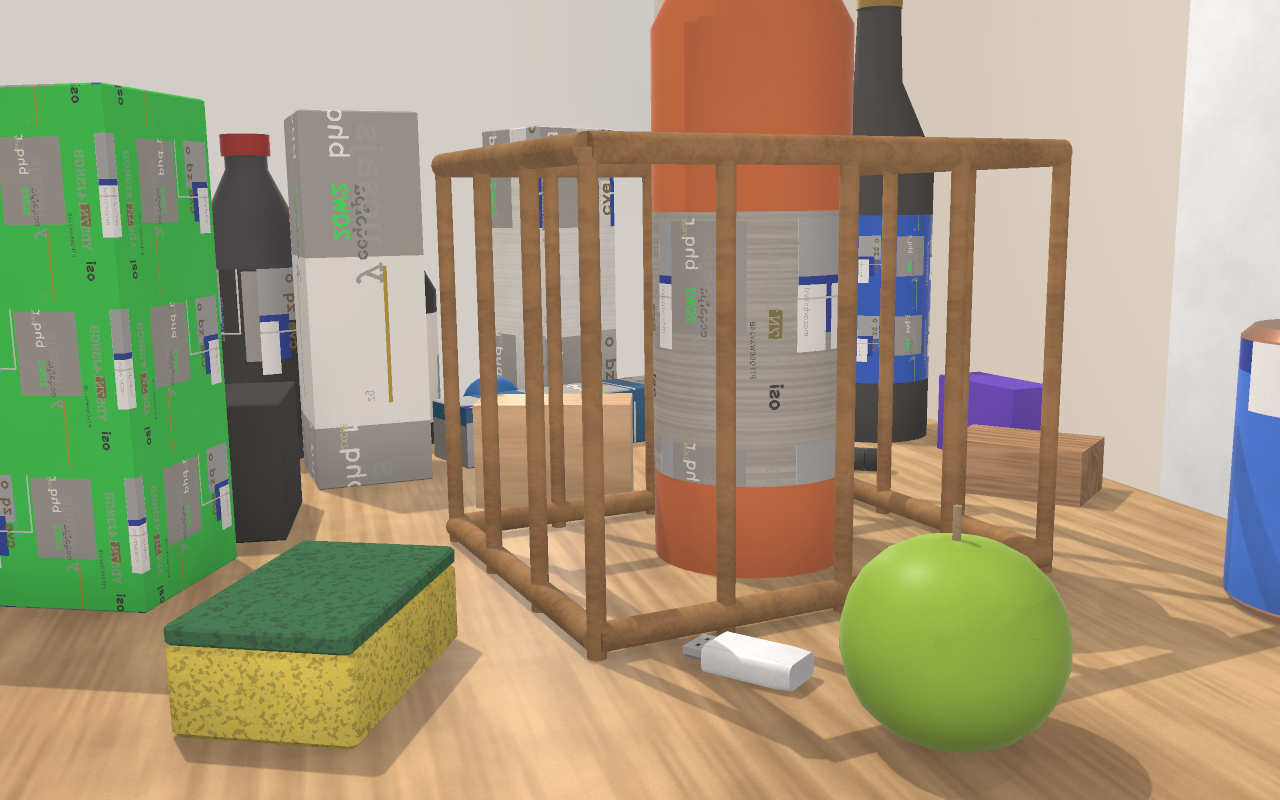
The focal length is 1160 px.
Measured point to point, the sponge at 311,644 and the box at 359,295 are 13.7 inches apart.
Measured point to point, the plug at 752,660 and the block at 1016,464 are 11.5 inches apart.
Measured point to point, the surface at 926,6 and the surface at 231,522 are 190.7 inches apart.
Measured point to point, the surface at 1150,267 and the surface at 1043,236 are 17.9 inches apart.
